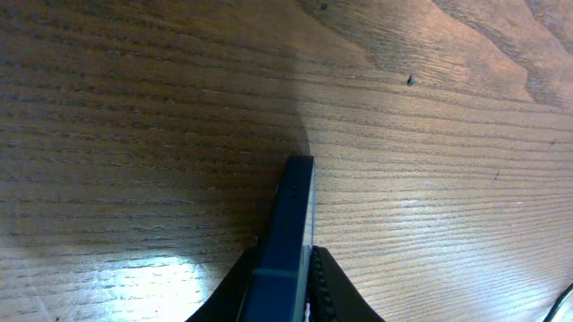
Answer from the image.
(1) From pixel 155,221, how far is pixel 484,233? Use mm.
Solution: 167 mm
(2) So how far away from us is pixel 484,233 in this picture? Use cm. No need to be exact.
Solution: 16 cm
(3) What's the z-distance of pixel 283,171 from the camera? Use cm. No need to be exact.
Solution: 9 cm
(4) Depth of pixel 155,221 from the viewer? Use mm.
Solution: 78 mm
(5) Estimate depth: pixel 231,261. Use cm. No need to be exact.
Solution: 10 cm
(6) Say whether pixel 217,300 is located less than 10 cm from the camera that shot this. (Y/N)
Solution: Y
